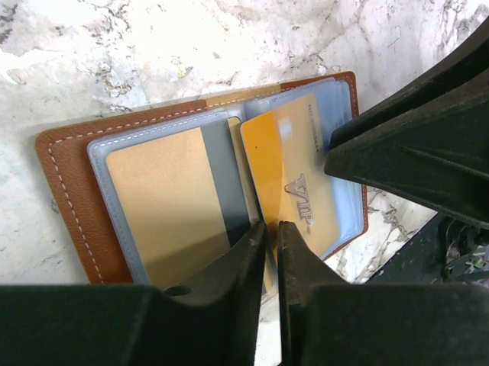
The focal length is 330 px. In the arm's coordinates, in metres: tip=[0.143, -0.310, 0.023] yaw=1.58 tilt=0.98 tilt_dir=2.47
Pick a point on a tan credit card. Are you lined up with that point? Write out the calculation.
Tan credit card: pixel (281, 133)
Spot straight below the gripper: (267, 226)
Offset right in the picture ≈ 0.010 m
Offset up in the picture ≈ 0.041 m
Picture right, in the arm's axes = (cos(yaw), sin(yaw)) = (cos(1.58), sin(1.58)) = (-0.009, 1.000)
Picture up, in the arm's axes = (-sin(yaw), cos(yaw)) = (-1.000, -0.009)
Move = offset right × picture right + offset up × picture up = 0.010 × (-0.009, 1.000) + 0.041 × (-1.000, -0.009) = (-0.041, 0.010) m
Target = tip + move = (0.143, -0.310) + (-0.041, 0.010) = (0.102, -0.300) m
Length of the move = √((-0.041)² + 0.010²) = 0.042 m
Lined up (within 0.02 m)? 0.042 ≥ 0.02, so no
